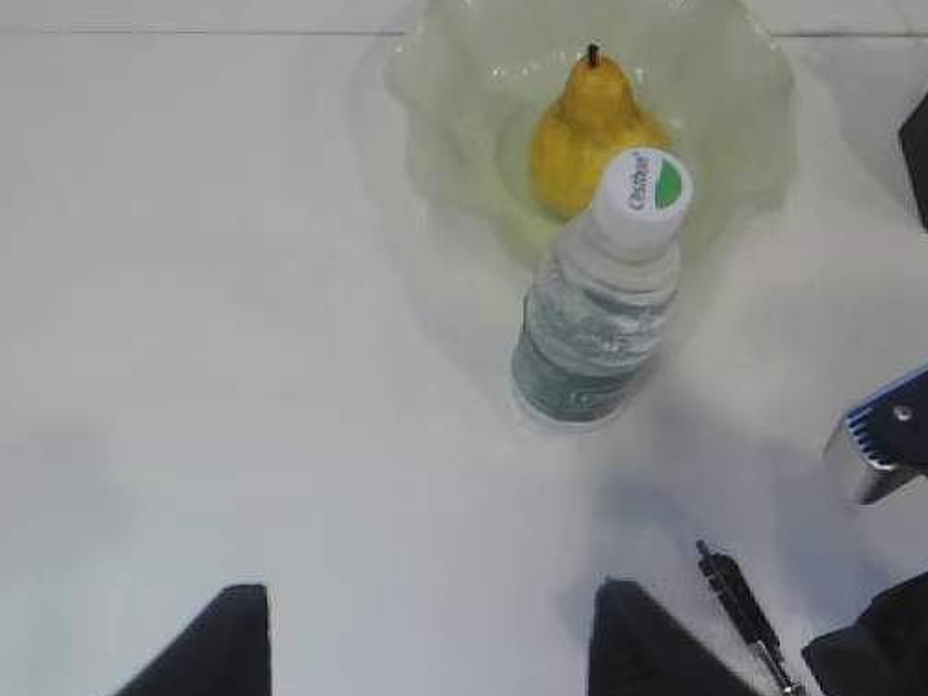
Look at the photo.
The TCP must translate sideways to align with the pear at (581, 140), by 0.079 metres right.
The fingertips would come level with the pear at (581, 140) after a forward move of 0.380 metres.
